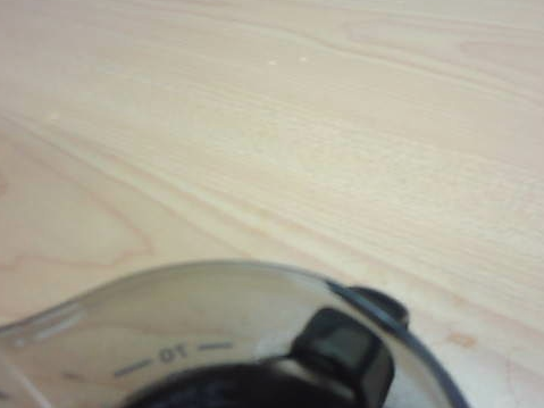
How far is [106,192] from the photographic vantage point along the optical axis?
0.627ft

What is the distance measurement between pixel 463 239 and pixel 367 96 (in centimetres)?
9.4

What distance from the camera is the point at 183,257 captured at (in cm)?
16.1

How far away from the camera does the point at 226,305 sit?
0.149 metres

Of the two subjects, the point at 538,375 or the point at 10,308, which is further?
the point at 10,308

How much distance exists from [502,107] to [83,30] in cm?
24.1

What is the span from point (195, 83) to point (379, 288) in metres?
0.151

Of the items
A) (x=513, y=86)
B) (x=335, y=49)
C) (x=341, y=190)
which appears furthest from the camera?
(x=335, y=49)

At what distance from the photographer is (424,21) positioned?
0.281 meters

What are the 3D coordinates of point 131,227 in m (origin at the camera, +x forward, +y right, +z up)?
(0.175, -0.047, -0.008)

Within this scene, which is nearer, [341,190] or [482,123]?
[341,190]

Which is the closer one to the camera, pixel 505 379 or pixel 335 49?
pixel 505 379

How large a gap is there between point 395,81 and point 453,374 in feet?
0.490

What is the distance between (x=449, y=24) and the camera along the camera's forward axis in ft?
0.904

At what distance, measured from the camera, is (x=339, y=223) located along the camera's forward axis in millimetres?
165

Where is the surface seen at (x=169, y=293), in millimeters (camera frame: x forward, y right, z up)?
(152, -30, -26)

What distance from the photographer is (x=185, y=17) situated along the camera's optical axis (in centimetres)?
31.9

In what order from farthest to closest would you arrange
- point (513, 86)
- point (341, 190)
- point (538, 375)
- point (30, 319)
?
point (513, 86)
point (341, 190)
point (30, 319)
point (538, 375)

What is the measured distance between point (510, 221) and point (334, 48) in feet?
0.475

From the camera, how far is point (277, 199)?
0.582 feet

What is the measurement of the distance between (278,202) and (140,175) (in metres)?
0.056

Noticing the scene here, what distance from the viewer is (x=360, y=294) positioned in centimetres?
14.2

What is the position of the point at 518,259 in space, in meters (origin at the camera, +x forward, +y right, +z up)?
(0.145, 0.071, -0.016)
